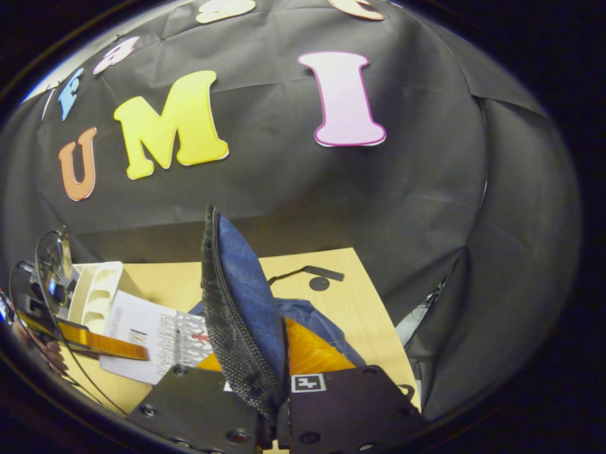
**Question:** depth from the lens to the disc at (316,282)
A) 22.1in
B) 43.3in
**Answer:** A

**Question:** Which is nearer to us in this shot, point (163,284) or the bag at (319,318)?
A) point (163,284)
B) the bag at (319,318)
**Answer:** B

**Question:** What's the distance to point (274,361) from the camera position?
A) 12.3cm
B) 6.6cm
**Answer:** B

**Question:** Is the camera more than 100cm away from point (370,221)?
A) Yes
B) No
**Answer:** B

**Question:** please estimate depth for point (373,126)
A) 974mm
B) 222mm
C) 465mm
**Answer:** C

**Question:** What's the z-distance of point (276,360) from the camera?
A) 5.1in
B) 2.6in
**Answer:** B

